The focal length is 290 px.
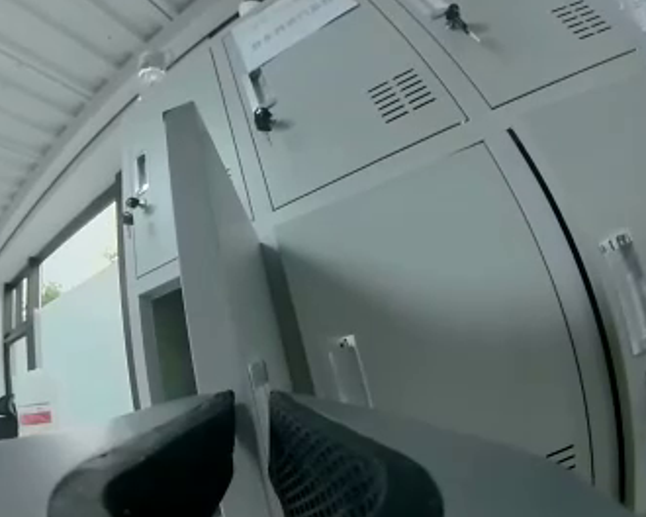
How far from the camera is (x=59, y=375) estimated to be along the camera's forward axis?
1048 millimetres

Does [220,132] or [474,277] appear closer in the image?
[474,277]

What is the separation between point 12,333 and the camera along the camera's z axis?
200.6 cm

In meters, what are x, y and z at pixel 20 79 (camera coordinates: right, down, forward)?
(-1.629, -1.050, 0.950)

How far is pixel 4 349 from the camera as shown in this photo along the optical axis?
2.027 meters

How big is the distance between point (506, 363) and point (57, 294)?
290.7cm

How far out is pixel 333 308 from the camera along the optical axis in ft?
1.068

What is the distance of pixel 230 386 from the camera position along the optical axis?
11.2 cm

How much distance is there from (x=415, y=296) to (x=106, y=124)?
6.238ft

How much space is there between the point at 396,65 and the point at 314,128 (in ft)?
0.452

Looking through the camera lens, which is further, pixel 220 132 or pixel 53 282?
pixel 53 282

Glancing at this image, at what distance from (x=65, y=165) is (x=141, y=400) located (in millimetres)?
1964

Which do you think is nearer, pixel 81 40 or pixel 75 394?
pixel 81 40

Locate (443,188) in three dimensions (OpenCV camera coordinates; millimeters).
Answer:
(129, -72, 313)

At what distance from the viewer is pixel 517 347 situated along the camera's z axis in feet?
0.863

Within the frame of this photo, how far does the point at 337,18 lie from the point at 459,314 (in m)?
0.453

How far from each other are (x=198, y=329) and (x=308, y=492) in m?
0.075

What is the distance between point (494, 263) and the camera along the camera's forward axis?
28.4 centimetres

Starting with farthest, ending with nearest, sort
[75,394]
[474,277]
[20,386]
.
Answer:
1. [75,394]
2. [20,386]
3. [474,277]

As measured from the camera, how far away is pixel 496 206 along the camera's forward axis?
0.292m

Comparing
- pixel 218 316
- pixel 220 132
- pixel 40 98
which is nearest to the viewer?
pixel 218 316

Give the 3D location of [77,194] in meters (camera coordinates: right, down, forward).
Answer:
(-1.744, -0.473, 1.638)

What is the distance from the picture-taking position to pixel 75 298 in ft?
5.665
